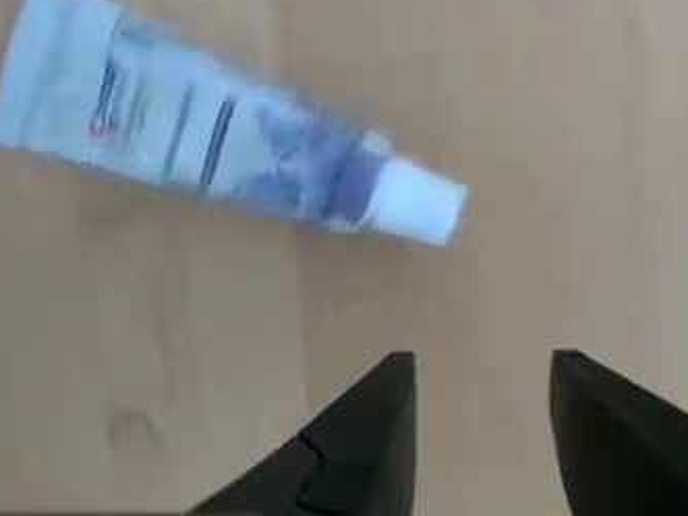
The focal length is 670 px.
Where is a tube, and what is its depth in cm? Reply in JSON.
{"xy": [119, 100], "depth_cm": 13.6}
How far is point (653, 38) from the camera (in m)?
0.181
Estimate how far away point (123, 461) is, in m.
0.155
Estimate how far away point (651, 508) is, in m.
0.070
